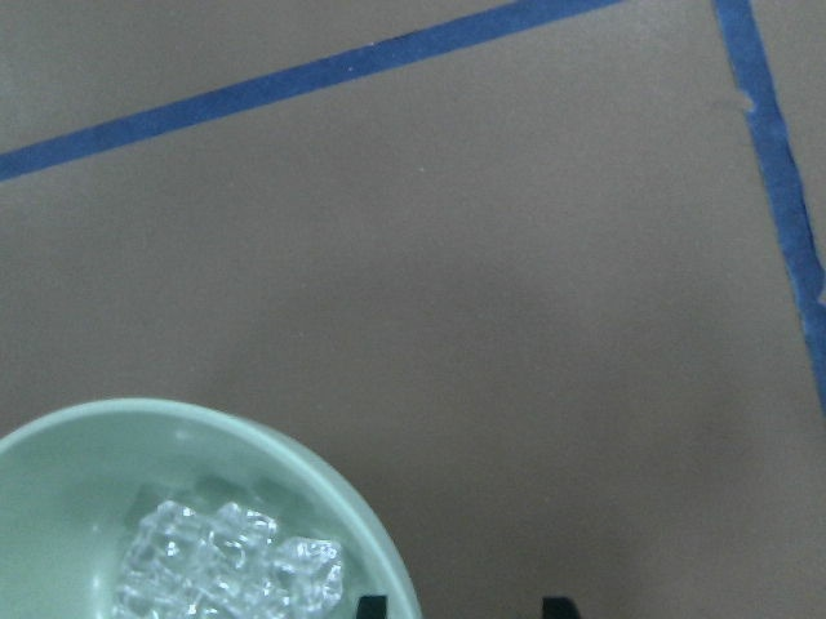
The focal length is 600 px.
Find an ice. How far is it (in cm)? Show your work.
Location: (220, 566)
Endpoints: (124, 560), (341, 560)
Span in pixels = 341 - 124 = 217 px
Physical span ≈ 6.6 cm
Distance = focal length · physical span / span in pixels = 600 · 6.6 / 217 = 18.2 cm
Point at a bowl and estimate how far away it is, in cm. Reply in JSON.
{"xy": [87, 470], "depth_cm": 15.8}
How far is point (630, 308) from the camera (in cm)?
17.1
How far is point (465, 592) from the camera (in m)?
0.174
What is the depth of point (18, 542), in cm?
16.0
